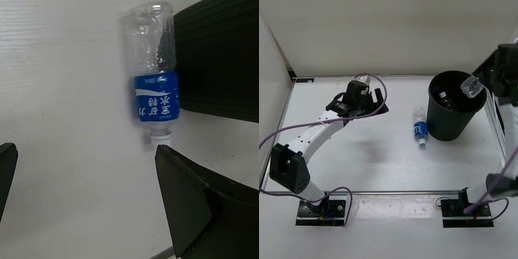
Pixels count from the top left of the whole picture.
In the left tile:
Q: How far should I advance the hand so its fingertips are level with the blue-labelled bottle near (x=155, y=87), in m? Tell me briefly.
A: About 0.175 metres.
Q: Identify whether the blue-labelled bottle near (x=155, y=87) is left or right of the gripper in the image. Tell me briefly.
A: Easy: right.
